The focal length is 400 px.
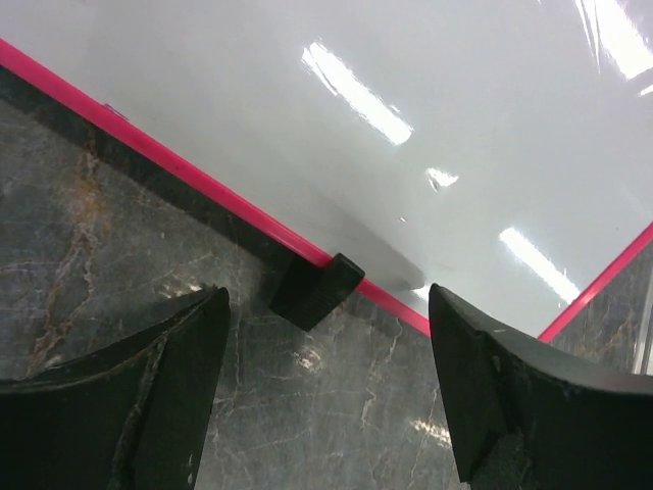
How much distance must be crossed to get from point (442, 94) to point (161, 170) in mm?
102

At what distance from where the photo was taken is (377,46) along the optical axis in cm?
12.2

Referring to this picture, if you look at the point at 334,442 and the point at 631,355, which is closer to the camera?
the point at 334,442

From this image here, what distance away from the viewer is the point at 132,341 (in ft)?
0.313

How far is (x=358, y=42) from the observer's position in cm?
12.0

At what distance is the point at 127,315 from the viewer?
0.136 meters

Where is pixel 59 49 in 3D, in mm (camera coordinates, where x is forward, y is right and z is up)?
(105, -73, 52)

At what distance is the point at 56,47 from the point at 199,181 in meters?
0.049

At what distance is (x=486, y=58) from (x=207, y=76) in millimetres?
89

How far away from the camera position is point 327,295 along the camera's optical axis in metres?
0.140

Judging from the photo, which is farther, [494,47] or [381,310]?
[381,310]

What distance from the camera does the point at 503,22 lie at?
128mm

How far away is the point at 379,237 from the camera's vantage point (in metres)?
0.143

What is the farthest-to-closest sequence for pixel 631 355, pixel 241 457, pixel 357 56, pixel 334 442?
1. pixel 631 355
2. pixel 334 442
3. pixel 241 457
4. pixel 357 56

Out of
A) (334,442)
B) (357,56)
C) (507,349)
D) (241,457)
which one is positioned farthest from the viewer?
(334,442)

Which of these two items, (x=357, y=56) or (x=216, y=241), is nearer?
(x=357, y=56)

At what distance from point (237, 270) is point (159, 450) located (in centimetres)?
7.5

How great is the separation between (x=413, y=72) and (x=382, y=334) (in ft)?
0.380

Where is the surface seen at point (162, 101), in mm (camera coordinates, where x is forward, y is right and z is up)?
(114, -49, 42)

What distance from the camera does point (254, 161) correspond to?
0.411 ft

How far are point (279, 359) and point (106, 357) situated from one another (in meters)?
0.085

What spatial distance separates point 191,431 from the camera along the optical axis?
0.113 m

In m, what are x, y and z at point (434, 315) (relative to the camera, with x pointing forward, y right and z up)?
(0.142, 0.036, -0.025)
